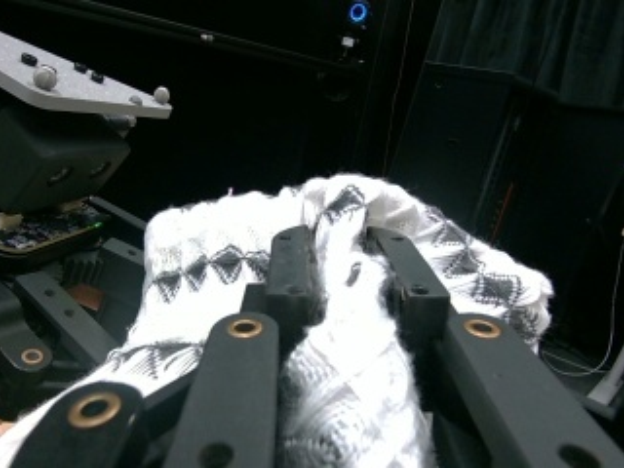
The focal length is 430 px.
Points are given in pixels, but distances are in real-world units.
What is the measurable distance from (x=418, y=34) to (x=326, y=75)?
1.133 ft

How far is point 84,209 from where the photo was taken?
0.553ft

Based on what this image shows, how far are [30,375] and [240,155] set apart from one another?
4.373 ft

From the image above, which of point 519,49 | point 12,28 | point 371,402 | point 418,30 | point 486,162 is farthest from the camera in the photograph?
point 519,49

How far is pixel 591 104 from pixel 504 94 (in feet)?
1.382

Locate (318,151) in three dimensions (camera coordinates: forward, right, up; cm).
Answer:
(164.5, 2.6, 32.1)

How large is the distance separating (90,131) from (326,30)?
1.418 metres

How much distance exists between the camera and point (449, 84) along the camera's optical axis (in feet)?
5.276

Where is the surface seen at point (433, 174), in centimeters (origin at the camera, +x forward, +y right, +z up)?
(171.6, 48.9, 23.9)

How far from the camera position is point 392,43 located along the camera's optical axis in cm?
148.0

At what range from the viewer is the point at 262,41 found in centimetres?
124.9

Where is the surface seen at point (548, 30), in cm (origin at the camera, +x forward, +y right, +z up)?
(194.0, 107.5, 92.6)

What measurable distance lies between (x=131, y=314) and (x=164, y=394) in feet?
0.375

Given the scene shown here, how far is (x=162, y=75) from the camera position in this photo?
3.586 feet

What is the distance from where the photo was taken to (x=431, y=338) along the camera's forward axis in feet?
0.254

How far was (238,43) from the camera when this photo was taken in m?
1.165

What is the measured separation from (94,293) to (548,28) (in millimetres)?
2325

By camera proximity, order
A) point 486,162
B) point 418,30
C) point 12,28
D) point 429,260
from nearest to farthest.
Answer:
1. point 429,260
2. point 12,28
3. point 418,30
4. point 486,162

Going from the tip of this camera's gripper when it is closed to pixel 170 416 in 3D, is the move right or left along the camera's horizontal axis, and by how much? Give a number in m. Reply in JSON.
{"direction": "left", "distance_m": 0.028}

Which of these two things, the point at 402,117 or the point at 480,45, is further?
the point at 480,45

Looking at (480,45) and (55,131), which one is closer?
(55,131)

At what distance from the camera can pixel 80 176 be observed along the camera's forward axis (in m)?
0.145

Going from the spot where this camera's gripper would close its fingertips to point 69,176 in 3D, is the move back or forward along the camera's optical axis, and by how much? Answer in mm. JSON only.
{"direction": "forward", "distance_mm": 26}

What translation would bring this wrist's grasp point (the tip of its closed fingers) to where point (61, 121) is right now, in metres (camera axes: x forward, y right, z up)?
(0.021, -0.086, 0.043)

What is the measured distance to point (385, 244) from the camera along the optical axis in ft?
0.316

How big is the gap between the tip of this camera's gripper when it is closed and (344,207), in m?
0.014

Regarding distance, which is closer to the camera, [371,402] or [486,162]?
[371,402]
